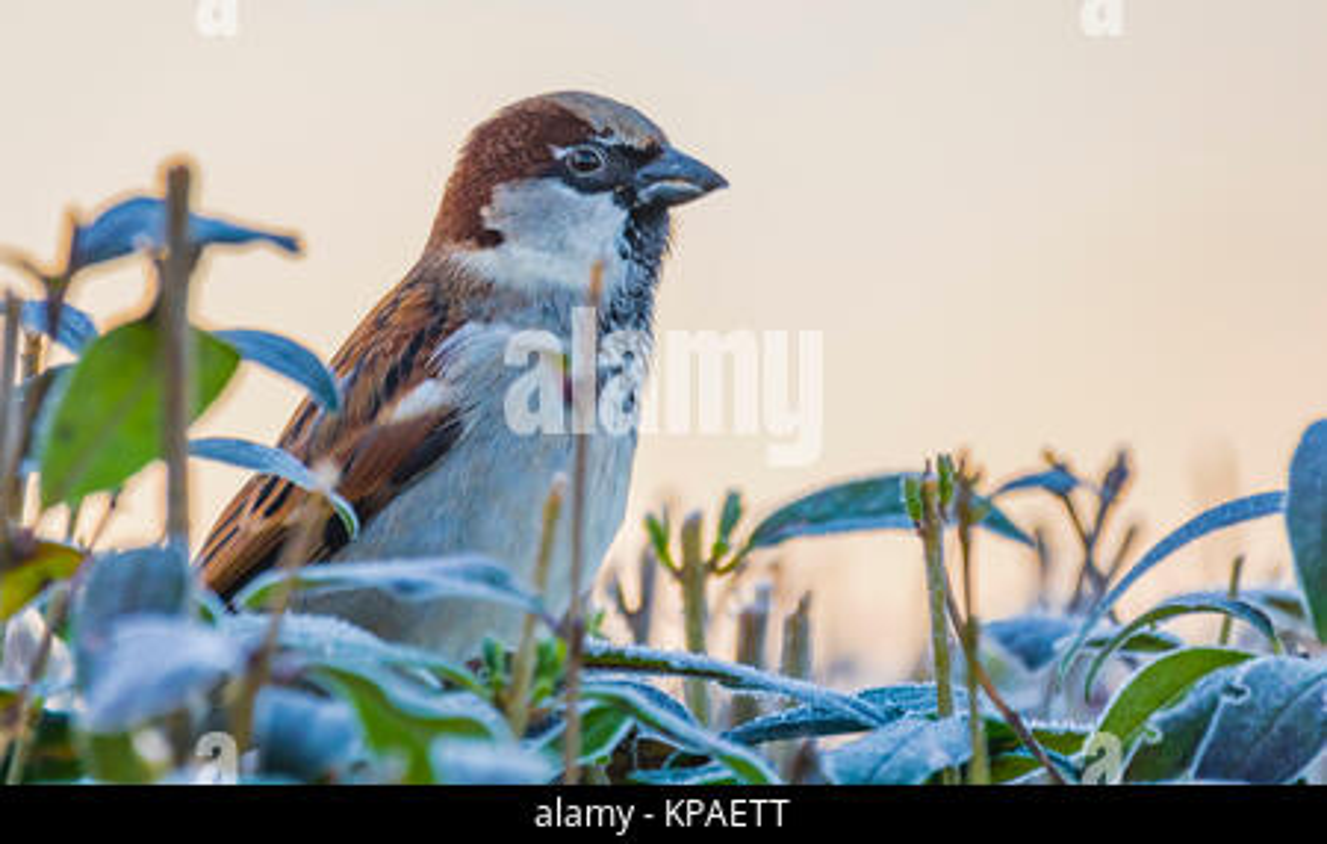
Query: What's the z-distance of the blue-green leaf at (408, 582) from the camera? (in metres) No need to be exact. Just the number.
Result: 0.31
